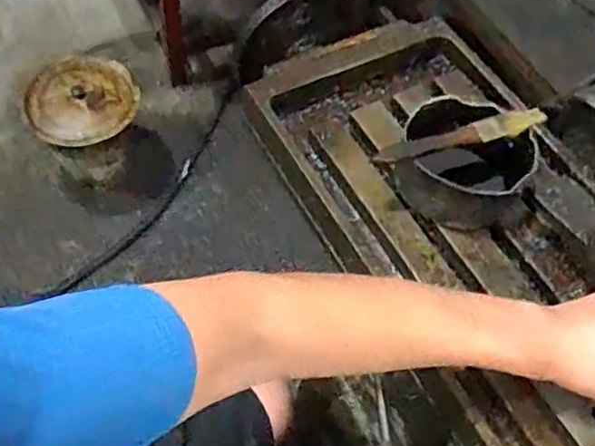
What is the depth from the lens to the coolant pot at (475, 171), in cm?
55.1
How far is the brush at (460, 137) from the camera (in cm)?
52.9
